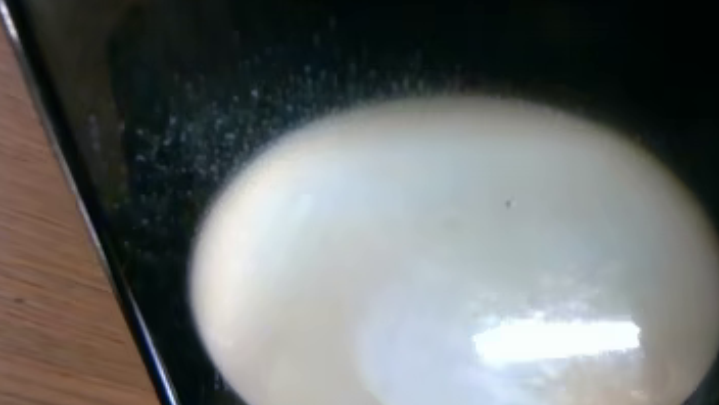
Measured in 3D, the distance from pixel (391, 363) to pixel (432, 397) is 0.007 m.
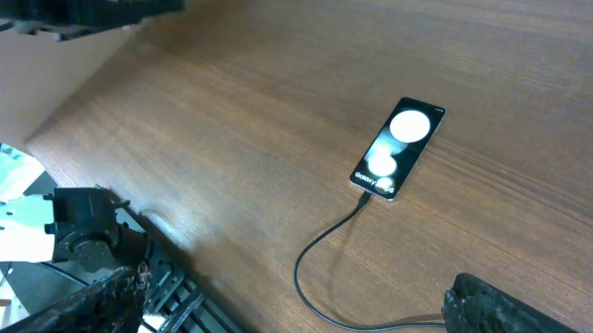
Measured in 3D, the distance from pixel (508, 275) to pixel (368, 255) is 0.154 m.
